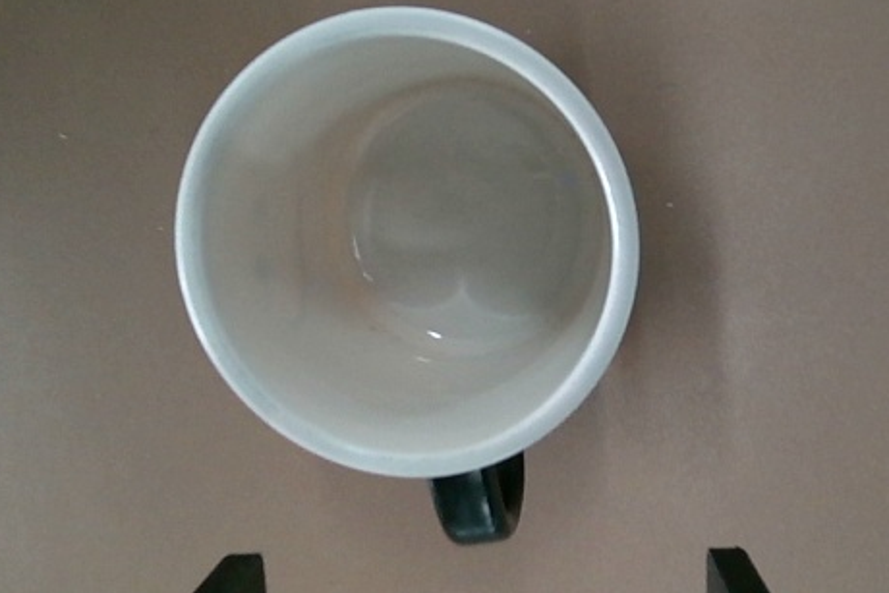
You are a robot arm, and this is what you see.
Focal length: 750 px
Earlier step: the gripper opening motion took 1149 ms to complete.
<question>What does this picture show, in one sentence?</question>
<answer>It looks down into an empty mug with a white rim and a dark handle, standing on a plain brownish surface with two dark gripper tips at the bottom edge.</answer>
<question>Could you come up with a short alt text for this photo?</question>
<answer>A mug with a pale interior and a dark handle, seen from above on a brownish surface.</answer>
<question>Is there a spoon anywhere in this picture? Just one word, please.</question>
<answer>No</answer>
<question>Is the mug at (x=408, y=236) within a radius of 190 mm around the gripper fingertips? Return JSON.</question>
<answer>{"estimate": true}</answer>
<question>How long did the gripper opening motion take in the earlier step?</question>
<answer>1149 ms</answer>
